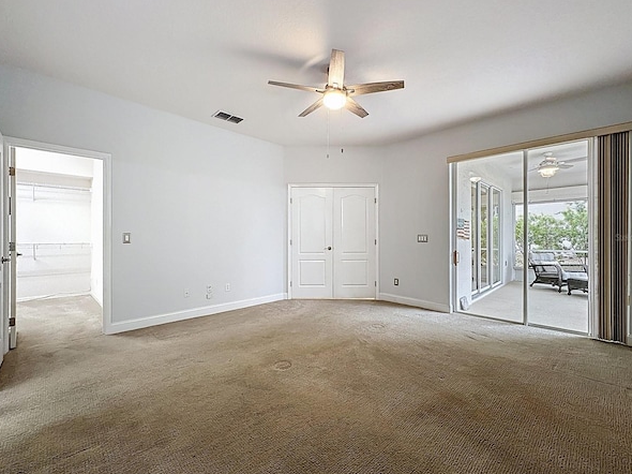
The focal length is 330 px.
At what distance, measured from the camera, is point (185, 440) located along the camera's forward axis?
1.94 m

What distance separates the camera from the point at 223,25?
8.54 feet

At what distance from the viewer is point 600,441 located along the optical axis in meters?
1.96

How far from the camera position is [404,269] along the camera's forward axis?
19.3 ft

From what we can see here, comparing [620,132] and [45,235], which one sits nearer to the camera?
[620,132]

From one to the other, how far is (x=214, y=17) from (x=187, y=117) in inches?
96.0

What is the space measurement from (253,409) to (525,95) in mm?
4376

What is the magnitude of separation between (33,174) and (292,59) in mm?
6354

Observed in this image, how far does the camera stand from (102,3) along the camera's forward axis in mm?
2375

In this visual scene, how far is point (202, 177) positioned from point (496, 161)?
4571 mm

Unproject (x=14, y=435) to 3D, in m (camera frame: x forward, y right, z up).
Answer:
(1.97, -1.81, -1.19)

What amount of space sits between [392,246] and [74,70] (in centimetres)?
508

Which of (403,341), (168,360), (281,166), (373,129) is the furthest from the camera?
(281,166)

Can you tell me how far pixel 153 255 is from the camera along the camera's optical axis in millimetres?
4446

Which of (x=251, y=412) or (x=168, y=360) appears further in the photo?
(x=168, y=360)

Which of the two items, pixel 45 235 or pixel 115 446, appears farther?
pixel 45 235

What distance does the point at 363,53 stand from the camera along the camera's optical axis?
2997mm

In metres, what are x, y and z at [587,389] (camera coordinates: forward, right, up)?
(2.63, 2.14, -1.20)

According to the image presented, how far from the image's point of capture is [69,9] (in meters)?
2.44

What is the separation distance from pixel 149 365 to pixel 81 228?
564cm

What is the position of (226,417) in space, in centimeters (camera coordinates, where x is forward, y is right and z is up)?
(219, -59, -120)

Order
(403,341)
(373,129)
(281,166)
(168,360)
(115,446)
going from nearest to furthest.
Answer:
1. (115,446)
2. (168,360)
3. (403,341)
4. (373,129)
5. (281,166)

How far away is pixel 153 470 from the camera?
1.69 meters
